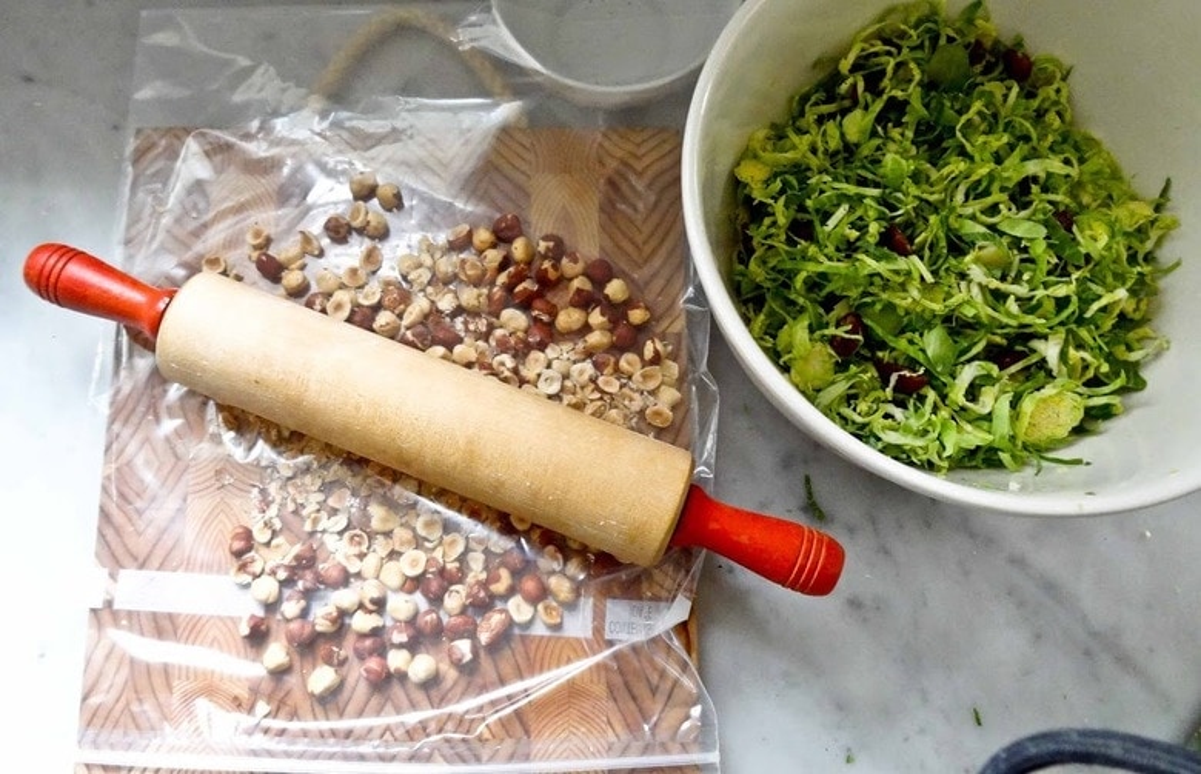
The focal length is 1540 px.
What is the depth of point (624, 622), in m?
0.766
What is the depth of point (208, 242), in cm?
80.6
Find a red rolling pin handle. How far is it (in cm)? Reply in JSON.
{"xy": [761, 543], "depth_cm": 71.7}
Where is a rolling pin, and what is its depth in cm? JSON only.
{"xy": [438, 422], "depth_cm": 72.3}
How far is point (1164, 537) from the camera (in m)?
0.800
